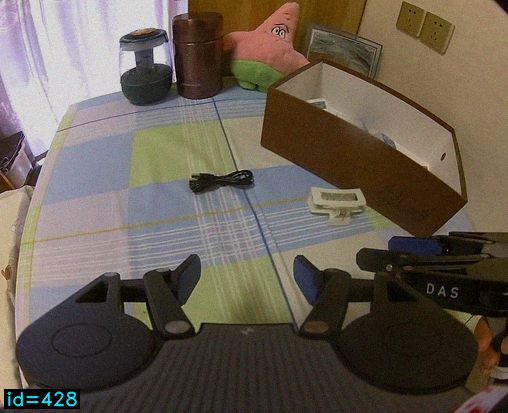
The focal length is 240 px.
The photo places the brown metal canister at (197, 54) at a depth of 411 millimetres.
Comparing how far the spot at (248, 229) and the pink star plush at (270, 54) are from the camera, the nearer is the spot at (248, 229).
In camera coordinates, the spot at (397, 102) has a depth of 400 millimetres.
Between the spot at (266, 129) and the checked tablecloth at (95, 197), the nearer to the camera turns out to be the checked tablecloth at (95, 197).
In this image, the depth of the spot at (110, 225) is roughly 292 millimetres.
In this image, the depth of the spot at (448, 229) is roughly 335 millimetres.
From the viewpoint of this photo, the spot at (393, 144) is 379 millimetres away.
